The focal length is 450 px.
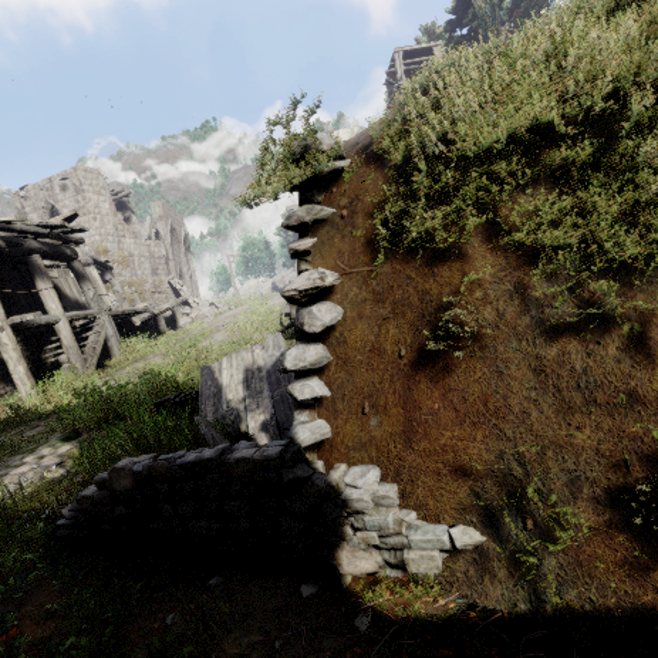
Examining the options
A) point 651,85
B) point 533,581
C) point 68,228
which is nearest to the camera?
point 533,581

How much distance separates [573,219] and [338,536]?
2.46 meters

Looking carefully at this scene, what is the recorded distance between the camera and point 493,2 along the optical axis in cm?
3276

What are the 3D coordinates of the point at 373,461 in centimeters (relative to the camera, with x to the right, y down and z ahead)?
(31, 96, 323)

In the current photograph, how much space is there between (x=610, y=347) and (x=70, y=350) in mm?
14138

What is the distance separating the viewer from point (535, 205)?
290 cm

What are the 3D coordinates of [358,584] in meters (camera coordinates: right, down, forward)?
(0.20, 1.72, 2.92)

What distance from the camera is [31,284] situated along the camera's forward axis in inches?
618

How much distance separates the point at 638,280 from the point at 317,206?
1996mm

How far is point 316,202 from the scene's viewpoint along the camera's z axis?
11.5 feet

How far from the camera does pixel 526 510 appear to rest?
256 cm

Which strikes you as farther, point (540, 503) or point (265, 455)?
point (265, 455)

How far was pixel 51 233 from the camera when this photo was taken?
14071 mm

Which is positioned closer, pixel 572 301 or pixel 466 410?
pixel 572 301

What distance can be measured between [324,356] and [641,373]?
6.11 feet

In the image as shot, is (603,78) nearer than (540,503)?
No

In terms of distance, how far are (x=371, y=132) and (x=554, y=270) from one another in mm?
1667

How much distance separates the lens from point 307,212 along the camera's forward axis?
3392 millimetres

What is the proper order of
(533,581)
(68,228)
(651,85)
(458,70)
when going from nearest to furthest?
1. (533,581)
2. (651,85)
3. (458,70)
4. (68,228)

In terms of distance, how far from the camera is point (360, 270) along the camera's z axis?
3344 millimetres

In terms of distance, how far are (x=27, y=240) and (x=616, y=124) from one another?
14.5m

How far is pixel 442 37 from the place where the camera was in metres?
40.0

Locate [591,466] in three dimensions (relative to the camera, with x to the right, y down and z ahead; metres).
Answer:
(1.39, 0.74, 2.45)
